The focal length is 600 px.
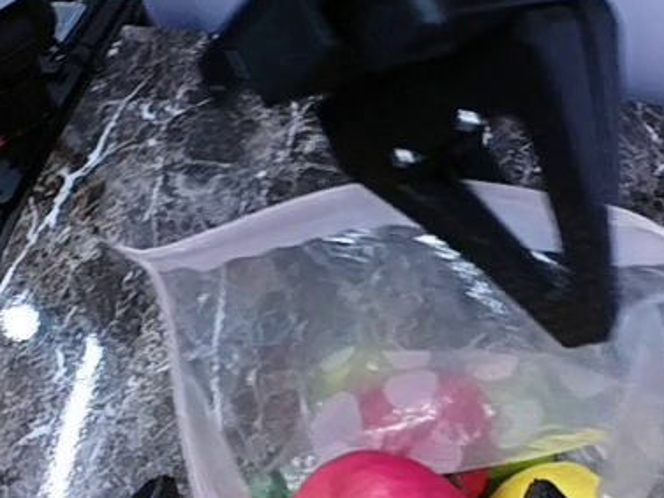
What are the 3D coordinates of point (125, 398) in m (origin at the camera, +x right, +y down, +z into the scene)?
(-0.140, 0.103, 0.387)

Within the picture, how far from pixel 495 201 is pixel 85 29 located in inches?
23.44

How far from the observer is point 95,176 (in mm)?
486

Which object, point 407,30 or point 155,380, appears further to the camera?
point 155,380

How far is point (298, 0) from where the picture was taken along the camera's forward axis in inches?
3.87

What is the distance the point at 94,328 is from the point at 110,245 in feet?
0.235

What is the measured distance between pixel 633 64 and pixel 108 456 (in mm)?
656

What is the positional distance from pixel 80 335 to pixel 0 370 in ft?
0.217

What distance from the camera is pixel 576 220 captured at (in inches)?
4.73

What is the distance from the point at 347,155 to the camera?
0.144m

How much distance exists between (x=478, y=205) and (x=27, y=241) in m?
0.411

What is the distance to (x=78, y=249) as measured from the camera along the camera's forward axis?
0.446m

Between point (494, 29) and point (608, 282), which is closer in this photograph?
point (494, 29)

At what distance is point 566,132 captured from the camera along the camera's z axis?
10.8 centimetres

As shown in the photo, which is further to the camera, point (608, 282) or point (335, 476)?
point (335, 476)

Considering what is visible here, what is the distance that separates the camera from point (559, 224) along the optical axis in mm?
123

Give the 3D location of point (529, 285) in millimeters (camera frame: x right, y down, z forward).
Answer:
(47, 9, 139)

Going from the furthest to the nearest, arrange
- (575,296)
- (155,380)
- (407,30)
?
(155,380), (575,296), (407,30)

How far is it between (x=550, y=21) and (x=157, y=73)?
0.524m

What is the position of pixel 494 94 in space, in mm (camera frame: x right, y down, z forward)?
(31, -30, 111)

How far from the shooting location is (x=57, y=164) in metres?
0.490

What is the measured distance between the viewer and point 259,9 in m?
0.106

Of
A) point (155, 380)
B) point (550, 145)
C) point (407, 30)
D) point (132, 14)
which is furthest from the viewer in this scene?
point (132, 14)
